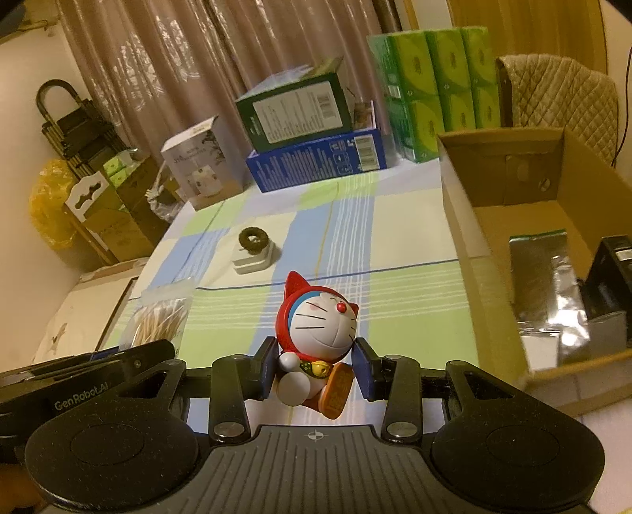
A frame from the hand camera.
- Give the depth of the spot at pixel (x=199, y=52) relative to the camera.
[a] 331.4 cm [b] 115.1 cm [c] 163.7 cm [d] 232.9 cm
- b
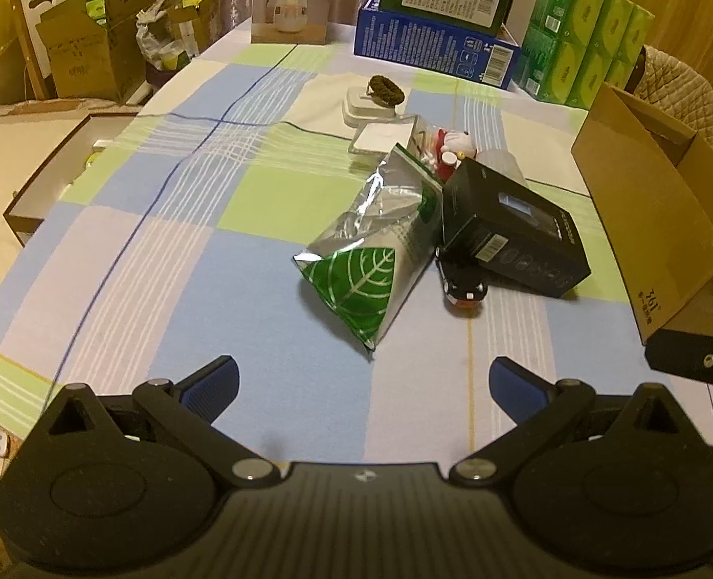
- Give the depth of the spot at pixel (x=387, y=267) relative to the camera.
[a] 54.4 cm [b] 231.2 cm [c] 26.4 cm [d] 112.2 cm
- c
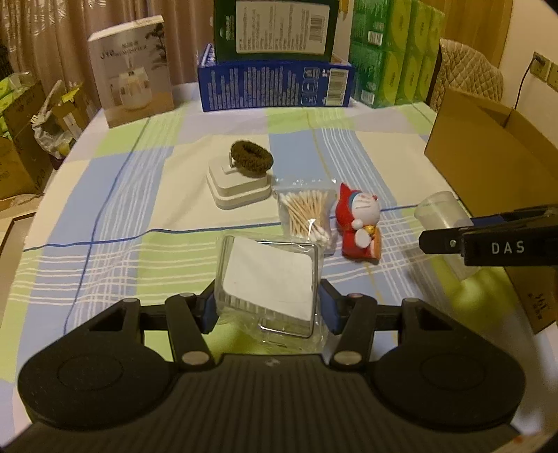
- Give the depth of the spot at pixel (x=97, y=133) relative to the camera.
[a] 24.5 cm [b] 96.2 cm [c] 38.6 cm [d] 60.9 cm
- c
